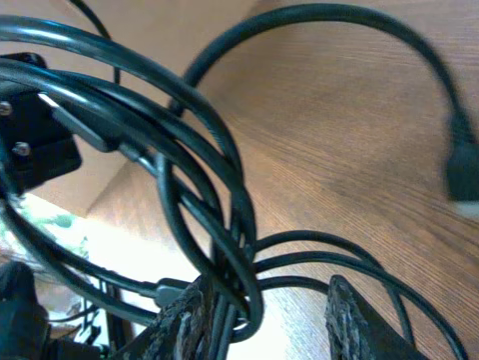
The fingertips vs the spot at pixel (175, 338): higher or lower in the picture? In the picture, the fingertips appear higher than the spot at pixel (175, 338).
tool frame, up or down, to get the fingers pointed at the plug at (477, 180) It's down.
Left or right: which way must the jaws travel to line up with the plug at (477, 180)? Right, no doubt.
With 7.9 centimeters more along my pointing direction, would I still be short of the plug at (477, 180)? Yes
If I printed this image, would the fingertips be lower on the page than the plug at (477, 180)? Yes.
